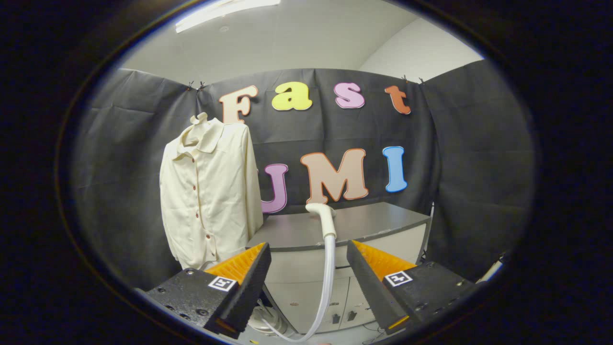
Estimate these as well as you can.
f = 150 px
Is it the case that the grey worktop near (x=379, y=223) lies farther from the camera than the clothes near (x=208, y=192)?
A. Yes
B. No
A. Yes
